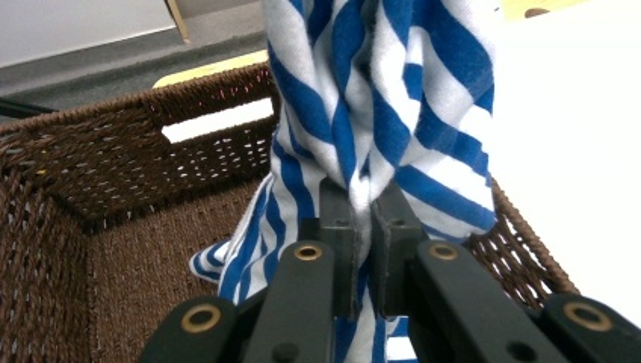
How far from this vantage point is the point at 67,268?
0.222 metres

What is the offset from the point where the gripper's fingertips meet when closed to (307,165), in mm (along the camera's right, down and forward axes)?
(-14, -13, -8)

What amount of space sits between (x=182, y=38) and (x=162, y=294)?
1321 mm

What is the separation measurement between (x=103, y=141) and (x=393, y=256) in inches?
8.31

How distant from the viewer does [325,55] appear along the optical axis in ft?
0.288

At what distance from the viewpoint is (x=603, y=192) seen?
1.017 ft

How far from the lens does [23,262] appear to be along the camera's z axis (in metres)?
0.185

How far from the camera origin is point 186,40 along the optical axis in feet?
4.332

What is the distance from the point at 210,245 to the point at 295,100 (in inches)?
8.17

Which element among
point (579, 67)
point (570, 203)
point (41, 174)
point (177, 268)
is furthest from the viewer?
point (579, 67)

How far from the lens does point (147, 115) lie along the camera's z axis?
208 mm

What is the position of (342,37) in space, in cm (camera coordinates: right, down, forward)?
(0.5, -3.7, 8.4)

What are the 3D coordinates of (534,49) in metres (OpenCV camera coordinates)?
(0.270, -0.168, 0.411)

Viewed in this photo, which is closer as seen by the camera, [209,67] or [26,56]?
[209,67]

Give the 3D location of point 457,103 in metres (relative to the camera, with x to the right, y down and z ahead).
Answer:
(0.037, -0.021, 0.089)

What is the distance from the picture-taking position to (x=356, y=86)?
0.088 metres

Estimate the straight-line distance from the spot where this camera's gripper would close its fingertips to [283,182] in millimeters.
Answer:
24

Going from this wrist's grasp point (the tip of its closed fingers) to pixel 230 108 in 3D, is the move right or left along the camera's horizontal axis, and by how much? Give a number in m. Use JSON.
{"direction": "left", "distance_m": 0.073}

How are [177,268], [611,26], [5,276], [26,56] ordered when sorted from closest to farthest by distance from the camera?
[5,276]
[177,268]
[611,26]
[26,56]

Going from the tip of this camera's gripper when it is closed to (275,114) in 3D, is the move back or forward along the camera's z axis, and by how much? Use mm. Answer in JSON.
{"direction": "forward", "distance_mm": 140}

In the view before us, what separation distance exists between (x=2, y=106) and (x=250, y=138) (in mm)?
1098

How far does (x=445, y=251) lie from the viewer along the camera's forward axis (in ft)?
0.240

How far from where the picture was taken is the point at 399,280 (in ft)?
0.263

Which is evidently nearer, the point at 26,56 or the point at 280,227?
the point at 280,227

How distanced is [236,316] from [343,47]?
6.8 centimetres

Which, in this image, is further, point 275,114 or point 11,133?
point 275,114

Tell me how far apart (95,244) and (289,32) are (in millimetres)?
267
